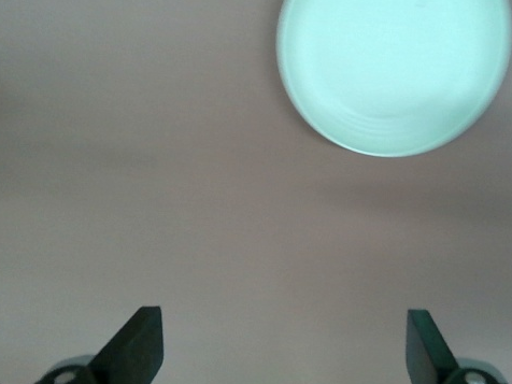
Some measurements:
Distance and direction, both horizontal and vertical, from the gripper's aim to the pale green plate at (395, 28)? Report lengths in cm.
right 9.5 centimetres, up 17.0 centimetres

Give the along-axis distance from the fingertip plane to the pale green plate. Report lengths in cm.
28.3 centimetres

